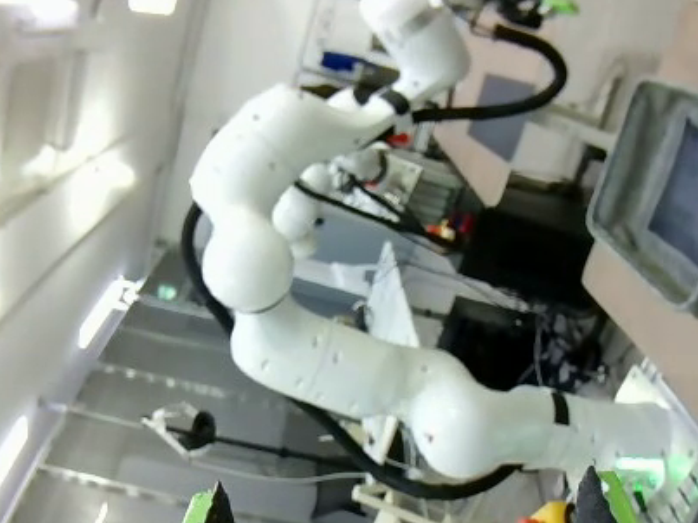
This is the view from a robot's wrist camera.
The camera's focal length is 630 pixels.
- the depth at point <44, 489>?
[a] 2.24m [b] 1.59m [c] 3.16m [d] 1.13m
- c
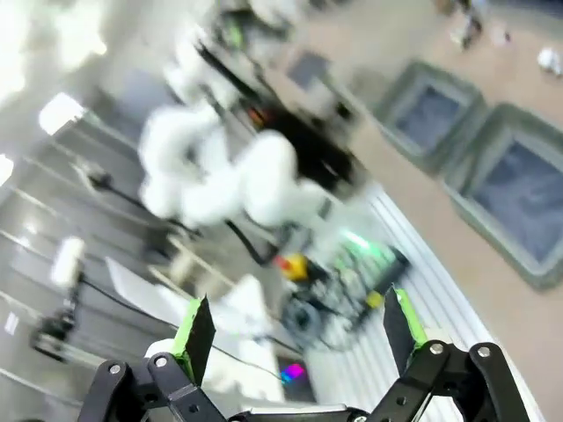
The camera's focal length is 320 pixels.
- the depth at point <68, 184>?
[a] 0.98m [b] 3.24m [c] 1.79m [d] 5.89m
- b
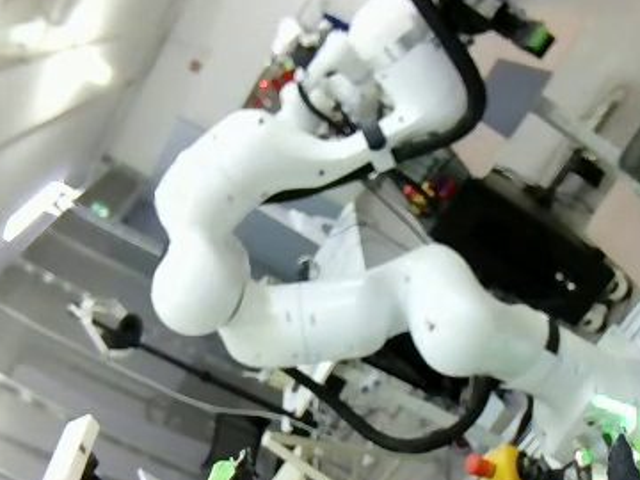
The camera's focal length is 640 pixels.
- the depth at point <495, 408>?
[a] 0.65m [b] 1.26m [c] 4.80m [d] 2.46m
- d
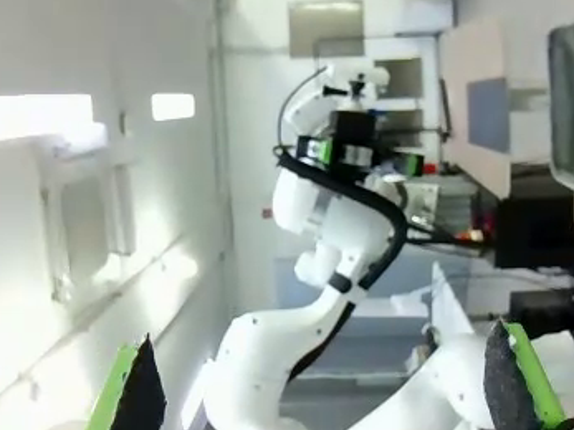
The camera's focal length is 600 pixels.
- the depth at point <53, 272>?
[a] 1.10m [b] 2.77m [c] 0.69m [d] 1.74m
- b
